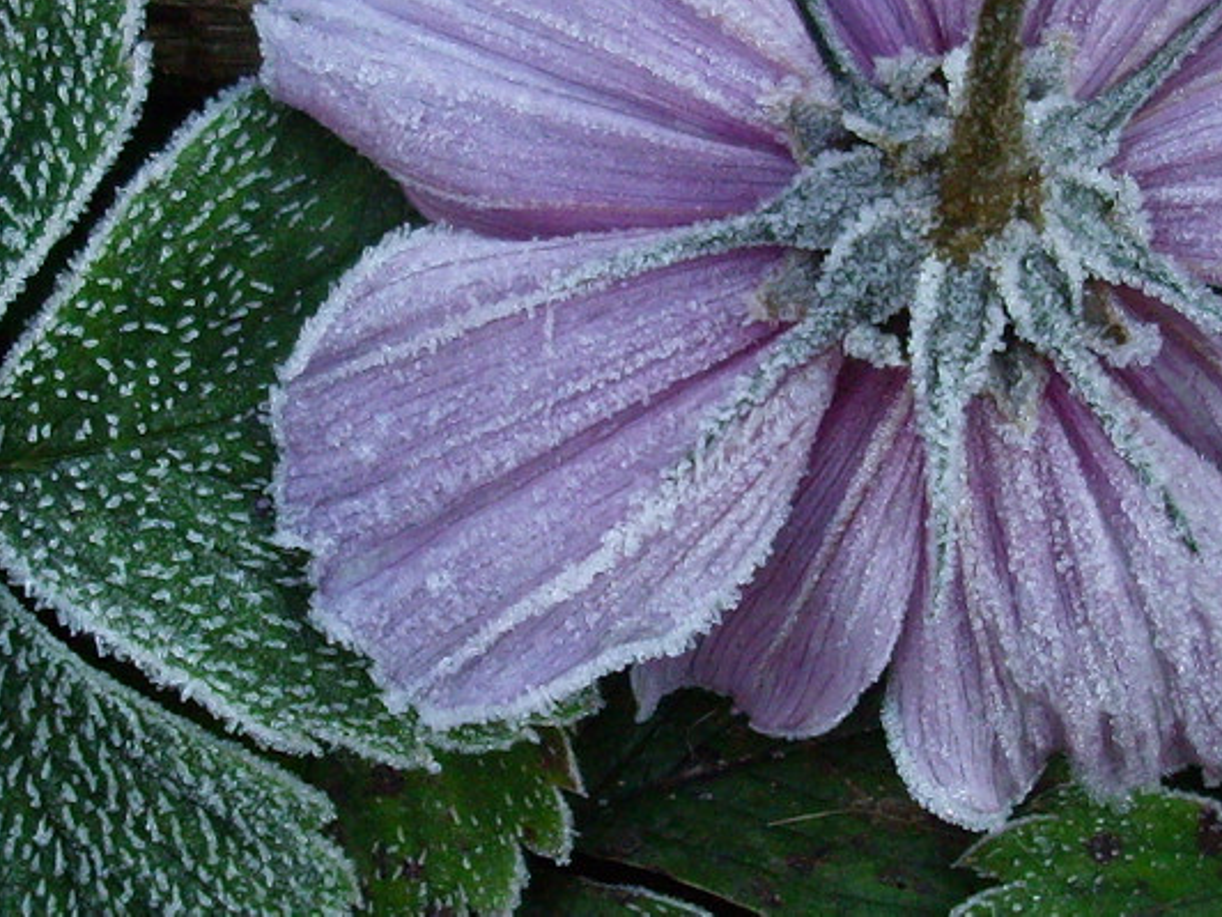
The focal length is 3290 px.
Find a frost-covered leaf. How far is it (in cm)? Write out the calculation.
Pixel: (187, 426)
Endpoints: (178, 688), (210, 109)
Size in pixels = sqrt((210 - 178)^2 + (688 - 109)^2) = 580 px
Real size ≈ 3.3 cm
Distance = focal length * real size / size in pixels = 3290 * 3.3 / 580 = 18.7 cm
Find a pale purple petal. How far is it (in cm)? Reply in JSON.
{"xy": [538, 31], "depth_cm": 17.9}
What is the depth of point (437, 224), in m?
0.180
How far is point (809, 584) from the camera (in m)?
0.188
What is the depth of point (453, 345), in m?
0.178
